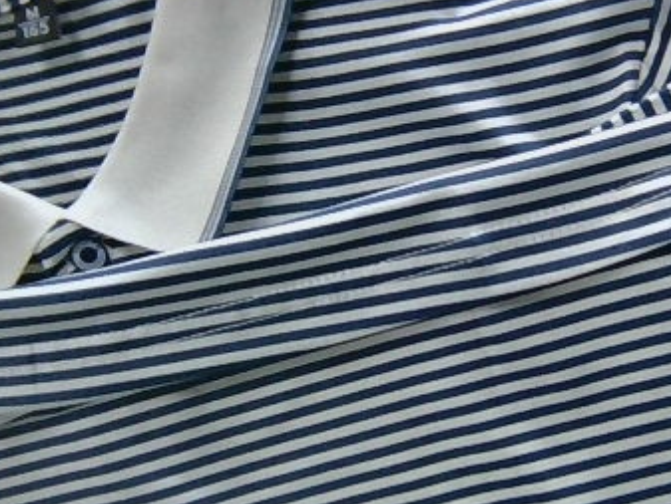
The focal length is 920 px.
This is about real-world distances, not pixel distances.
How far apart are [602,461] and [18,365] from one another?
18.2 centimetres

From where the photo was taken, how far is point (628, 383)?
26.7 cm

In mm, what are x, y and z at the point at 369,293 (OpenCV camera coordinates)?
(10, 13, 279)

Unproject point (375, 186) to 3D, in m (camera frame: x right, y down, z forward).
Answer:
(0.013, -0.020, 0.290)

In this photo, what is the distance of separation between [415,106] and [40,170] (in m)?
0.12

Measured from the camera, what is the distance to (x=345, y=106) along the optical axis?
293 millimetres

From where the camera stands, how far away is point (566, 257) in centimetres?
26.7

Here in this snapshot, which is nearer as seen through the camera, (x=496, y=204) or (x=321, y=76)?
(x=496, y=204)

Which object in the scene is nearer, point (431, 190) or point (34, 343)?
point (431, 190)

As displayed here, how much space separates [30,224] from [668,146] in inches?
7.73

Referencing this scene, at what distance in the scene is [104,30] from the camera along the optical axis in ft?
1.01

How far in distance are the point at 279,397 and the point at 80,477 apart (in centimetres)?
6.9

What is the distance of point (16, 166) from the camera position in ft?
1.03

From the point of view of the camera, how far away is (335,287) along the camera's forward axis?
281mm

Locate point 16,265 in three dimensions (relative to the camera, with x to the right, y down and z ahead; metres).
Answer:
(-0.098, 0.005, 0.303)

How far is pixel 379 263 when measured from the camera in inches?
10.96

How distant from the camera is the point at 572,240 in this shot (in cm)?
26.6

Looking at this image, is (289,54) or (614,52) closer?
(614,52)

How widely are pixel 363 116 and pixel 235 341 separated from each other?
8.0cm

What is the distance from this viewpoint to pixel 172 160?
0.30 metres

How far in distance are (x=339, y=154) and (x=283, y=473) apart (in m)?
0.10
